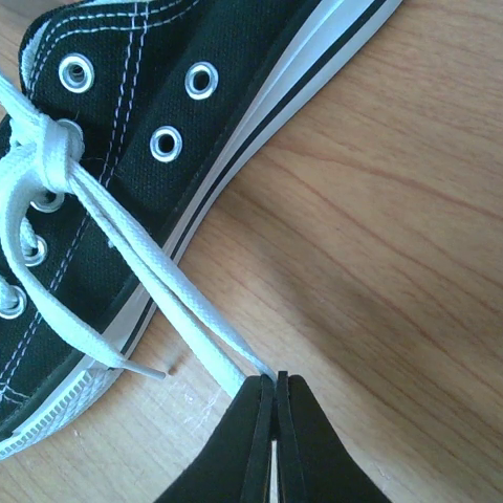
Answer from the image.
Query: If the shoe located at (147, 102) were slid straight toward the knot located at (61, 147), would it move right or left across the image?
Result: left
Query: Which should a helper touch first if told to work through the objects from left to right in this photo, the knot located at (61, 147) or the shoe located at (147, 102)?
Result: the knot
